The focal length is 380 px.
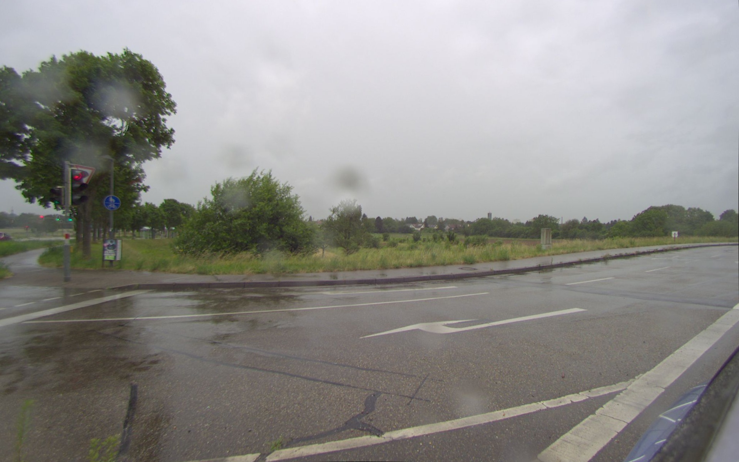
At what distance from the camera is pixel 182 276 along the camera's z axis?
12238 millimetres

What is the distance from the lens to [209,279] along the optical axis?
11466 millimetres

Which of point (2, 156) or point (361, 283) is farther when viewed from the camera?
point (2, 156)

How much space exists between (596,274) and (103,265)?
19.3 metres

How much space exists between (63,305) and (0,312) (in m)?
0.96

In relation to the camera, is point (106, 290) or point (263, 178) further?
point (263, 178)

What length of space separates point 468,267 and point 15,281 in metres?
15.3

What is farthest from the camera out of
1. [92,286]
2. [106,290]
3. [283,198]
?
[283,198]

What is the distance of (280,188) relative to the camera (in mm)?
25898

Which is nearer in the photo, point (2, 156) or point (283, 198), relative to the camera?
point (2, 156)

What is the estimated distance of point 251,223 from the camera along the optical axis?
2192cm

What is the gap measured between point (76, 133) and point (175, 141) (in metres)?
4.62

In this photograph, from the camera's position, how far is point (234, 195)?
21.9 m

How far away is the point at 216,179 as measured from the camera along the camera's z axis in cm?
2455

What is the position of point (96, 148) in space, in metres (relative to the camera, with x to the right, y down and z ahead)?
(-13.69, -3.82, 19.50)

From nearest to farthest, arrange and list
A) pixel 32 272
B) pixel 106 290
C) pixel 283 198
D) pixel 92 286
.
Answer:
pixel 106 290, pixel 92 286, pixel 32 272, pixel 283 198

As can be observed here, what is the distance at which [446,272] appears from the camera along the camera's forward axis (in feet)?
43.4

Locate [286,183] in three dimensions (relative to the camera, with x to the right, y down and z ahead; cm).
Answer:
(-491, -264, 2401)

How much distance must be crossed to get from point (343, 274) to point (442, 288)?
13.4 feet

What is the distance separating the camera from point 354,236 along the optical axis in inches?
2038

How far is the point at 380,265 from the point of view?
1466 centimetres

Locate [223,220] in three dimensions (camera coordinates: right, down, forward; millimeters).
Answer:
(-8293, -321, 22396)

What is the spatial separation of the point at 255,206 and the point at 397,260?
9.92 m
